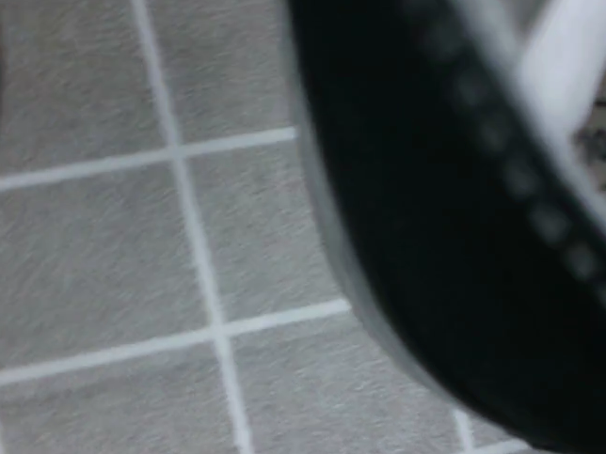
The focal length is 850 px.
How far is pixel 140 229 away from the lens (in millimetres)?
182

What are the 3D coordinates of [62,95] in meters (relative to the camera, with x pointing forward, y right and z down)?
(0.183, -0.049, -0.027)

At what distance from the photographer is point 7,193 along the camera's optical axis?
0.592 feet

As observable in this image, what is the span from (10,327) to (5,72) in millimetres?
52

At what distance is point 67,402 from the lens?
177mm

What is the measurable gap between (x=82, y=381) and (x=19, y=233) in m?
0.033

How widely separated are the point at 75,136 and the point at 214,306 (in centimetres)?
4.5

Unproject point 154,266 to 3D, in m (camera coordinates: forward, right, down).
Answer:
(0.182, -0.031, 0.008)

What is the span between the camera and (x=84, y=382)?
0.178 m

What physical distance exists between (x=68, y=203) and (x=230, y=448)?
6.1cm

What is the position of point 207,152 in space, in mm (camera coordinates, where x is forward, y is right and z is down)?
(185, -20, -16)

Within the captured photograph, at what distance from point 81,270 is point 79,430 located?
0.108 feet

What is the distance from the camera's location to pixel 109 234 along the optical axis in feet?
0.595

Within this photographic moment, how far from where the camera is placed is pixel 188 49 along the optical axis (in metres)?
0.187

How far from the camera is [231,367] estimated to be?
181 mm

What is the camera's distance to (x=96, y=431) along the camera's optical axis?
177 mm

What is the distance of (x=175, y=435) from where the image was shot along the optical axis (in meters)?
0.178

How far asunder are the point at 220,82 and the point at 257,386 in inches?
2.59
